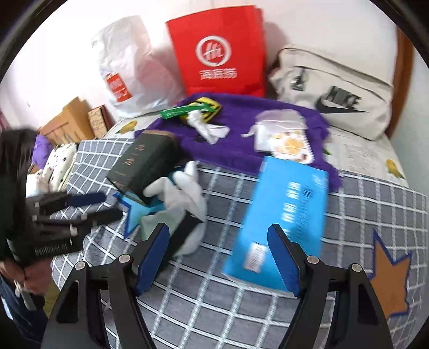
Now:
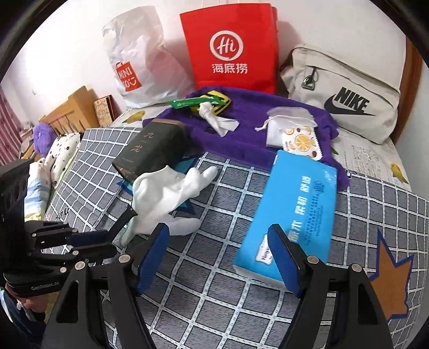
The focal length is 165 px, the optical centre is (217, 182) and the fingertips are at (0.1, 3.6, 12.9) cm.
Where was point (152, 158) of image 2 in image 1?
[144, 170]
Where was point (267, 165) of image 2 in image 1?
[256, 171]
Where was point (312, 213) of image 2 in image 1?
[301, 219]
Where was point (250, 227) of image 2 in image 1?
[241, 234]
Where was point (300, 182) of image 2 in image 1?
[288, 189]
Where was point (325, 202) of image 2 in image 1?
[314, 207]
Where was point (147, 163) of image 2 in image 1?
[140, 175]
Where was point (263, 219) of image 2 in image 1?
[253, 226]
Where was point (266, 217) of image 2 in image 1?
[255, 223]
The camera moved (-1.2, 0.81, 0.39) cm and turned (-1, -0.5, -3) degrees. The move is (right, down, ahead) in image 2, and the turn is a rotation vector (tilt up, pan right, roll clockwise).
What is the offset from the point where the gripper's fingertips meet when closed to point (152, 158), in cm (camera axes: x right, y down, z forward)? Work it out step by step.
Same point in image 1: (144, 170)
Lens distortion: small
Corrected for the turn = (144, 170) rotated by (1, 0.5, 3) degrees = (146, 163)
Parallax in x = 146 − 152 = -6 px, too small to triangulate
Estimated depth ≈ 22.6 cm
Right of the camera ≈ -9.6 cm
Down from the camera ≈ -3.6 cm
From the fingertips = (right, down, depth) − fingertips = (-9.6, -3.6, 22.6) − (0.1, 3.6, 12.9) = (-9.7, -7.2, 9.7) cm
Would closing now pinch that exact spot? no
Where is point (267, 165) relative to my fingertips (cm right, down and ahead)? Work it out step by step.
Same point in image 1: (256, 171)
Lens distortion: small
Corrected for the turn = (256, 171) rotated by (1, 0.5, 3) degrees = (258, 170)
Parallax in x = 258 − 267 = -9 px, too small to triangulate
Estimated depth ≈ 24.6 cm
Right of the camera ≈ 7.6 cm
Down from the camera ≈ -2.7 cm
From the fingertips = (right, down, depth) − fingertips = (7.6, -2.7, 24.6) − (0.1, 3.6, 12.9) = (7.5, -6.3, 11.7) cm
Would closing now pinch that exact spot? no
